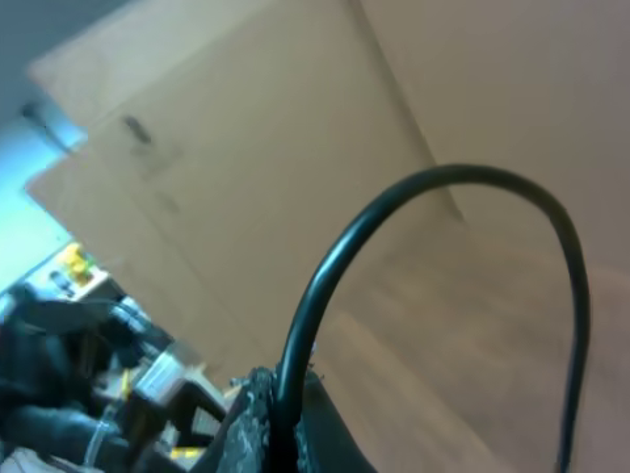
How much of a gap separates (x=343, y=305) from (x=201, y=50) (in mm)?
690

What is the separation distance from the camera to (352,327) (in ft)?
3.326

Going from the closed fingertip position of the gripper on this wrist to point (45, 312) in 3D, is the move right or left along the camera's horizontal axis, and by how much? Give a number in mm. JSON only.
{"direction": "left", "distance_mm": 222}

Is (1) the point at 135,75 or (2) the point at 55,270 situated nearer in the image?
(1) the point at 135,75

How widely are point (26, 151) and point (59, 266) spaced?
95.6 centimetres

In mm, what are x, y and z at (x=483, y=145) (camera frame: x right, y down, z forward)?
(331, -180, 852)

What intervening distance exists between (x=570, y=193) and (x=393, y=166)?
439 mm

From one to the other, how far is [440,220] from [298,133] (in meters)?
0.453

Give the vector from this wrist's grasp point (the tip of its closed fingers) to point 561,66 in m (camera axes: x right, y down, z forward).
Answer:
(0.343, -0.268, 0.502)

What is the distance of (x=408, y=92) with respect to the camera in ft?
3.168

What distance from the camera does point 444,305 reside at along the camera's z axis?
909mm

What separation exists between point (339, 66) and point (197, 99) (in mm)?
338

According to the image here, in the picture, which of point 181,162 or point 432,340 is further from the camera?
point 181,162

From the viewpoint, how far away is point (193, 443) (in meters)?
0.409

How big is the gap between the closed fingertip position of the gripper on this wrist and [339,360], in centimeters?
89.1

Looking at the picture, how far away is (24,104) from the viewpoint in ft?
10.289

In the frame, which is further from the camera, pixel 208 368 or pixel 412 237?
pixel 412 237

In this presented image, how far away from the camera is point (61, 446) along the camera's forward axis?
32.3 centimetres

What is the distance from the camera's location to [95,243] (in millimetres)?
888

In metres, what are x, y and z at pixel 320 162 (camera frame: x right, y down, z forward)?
(0.013, -0.178, 1.028)

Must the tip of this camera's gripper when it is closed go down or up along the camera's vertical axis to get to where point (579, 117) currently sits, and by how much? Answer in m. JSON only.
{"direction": "up", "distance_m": 0.204}

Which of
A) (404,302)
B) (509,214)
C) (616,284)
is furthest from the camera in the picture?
(404,302)

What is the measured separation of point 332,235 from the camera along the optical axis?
1076 mm

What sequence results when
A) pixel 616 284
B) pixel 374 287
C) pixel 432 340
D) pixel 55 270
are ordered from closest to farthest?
pixel 616 284
pixel 432 340
pixel 374 287
pixel 55 270

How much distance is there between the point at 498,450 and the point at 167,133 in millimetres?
831

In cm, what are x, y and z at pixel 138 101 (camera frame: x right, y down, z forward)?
(-36.7, -28.0, 86.5)

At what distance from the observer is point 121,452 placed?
1.028 ft
